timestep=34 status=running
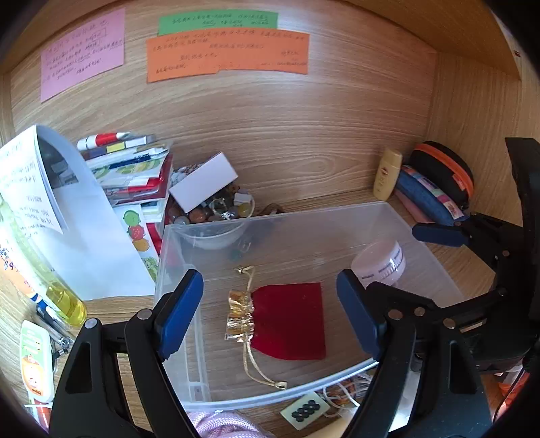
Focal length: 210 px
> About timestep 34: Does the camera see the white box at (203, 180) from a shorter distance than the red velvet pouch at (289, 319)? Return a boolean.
false
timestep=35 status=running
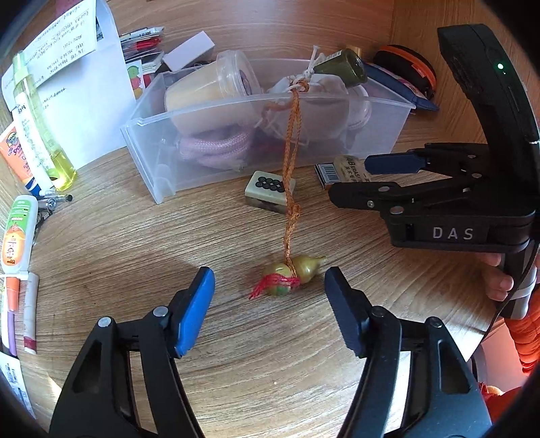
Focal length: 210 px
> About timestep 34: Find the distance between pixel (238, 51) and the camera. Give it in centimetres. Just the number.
19.0
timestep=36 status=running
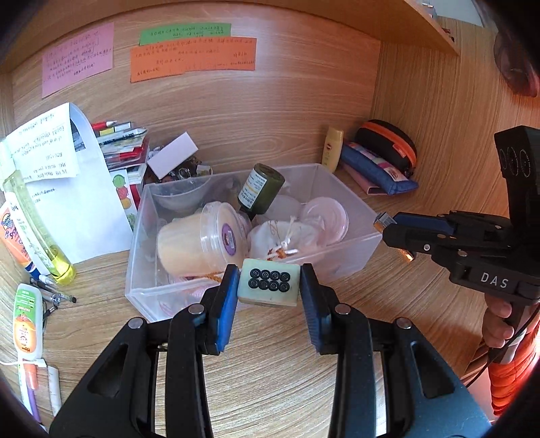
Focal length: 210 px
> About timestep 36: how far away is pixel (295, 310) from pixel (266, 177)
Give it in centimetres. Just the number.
15.0
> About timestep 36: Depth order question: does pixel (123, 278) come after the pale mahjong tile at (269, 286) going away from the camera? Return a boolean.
true
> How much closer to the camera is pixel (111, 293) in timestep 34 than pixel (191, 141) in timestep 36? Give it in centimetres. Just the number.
7.2
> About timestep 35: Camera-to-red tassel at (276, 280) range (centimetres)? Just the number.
10.5
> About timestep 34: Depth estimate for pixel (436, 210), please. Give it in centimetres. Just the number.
26.6
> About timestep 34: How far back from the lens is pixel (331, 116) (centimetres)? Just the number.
28.4
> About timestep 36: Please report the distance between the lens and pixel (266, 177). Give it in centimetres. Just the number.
23.1
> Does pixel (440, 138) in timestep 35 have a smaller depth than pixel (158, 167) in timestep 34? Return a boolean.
false
